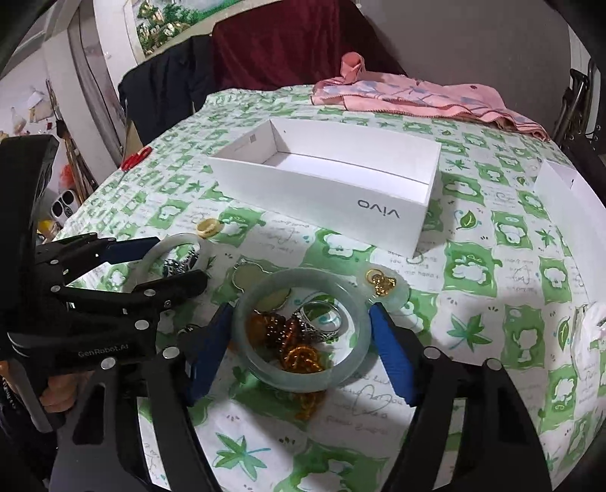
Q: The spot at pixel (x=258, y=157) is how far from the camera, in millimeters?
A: It's 243 millimeters away.
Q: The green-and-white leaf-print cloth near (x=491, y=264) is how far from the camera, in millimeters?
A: It's 123 millimeters away.
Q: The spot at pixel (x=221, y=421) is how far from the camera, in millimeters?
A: It's 92 millimeters away.
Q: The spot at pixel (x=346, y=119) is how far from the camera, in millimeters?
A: It's 312 millimeters away.
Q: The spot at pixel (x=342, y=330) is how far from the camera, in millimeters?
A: It's 120 millimeters away.
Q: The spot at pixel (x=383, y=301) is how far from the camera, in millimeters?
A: It's 126 millimeters away.
